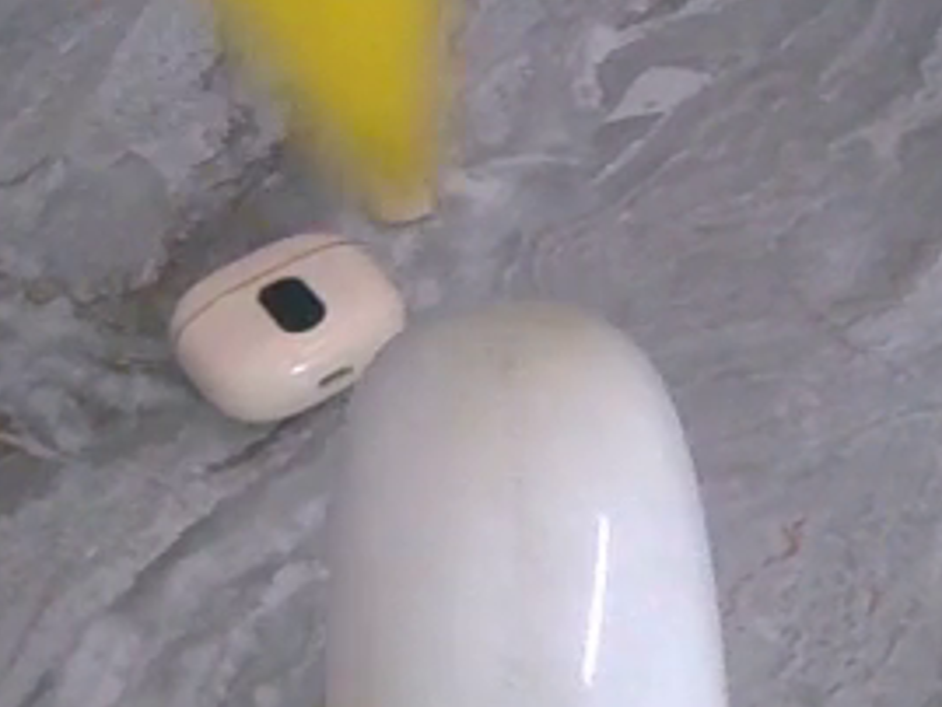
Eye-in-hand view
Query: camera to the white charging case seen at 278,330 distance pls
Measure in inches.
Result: About 12.8 in
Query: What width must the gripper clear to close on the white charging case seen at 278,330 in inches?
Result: About 2.1 in
